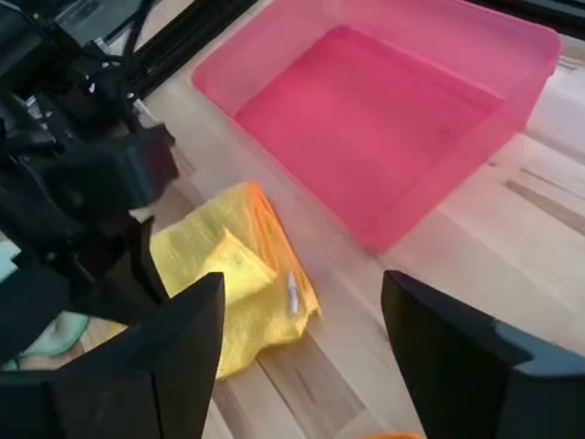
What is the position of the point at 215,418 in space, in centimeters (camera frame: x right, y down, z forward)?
(-5.7, 14.7, 28.6)

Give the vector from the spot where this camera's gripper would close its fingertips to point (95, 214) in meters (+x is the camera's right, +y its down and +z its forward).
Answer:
(-0.092, -0.021, 0.059)

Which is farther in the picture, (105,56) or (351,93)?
(105,56)

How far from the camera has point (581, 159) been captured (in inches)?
11.27

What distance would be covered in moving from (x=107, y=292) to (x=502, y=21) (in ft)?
1.049

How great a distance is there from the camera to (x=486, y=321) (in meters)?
0.076

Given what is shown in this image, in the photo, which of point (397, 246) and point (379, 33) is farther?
point (379, 33)

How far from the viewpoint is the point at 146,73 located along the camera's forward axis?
1.671 feet

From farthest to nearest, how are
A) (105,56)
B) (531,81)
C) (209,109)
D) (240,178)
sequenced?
1. (105,56)
2. (209,109)
3. (240,178)
4. (531,81)

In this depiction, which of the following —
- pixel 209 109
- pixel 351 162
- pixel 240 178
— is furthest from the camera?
pixel 209 109

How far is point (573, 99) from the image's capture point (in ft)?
1.014

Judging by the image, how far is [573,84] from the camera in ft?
1.033

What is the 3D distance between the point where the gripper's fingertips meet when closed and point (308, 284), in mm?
197

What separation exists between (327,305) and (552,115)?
22.4cm

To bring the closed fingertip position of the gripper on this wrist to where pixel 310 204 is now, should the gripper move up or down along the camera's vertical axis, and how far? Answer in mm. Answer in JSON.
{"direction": "up", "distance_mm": 32}

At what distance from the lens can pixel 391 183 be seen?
1.074ft

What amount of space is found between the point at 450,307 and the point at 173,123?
1.439 ft

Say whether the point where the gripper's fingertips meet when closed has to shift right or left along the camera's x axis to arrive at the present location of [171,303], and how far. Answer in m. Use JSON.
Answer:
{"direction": "left", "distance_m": 0.031}

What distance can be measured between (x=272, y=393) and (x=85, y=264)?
6.67 inches

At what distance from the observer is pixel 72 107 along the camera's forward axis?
1.534 feet

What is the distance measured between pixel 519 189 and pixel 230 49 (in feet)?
0.929

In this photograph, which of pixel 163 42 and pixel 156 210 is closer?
pixel 156 210

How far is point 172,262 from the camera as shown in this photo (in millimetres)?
273

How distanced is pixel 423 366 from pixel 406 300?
14 mm

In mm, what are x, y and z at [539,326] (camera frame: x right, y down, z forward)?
(150, 65, 247)

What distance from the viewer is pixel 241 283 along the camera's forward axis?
27.8 cm

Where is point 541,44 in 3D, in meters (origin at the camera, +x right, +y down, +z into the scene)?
(0.171, -0.120, 0.279)
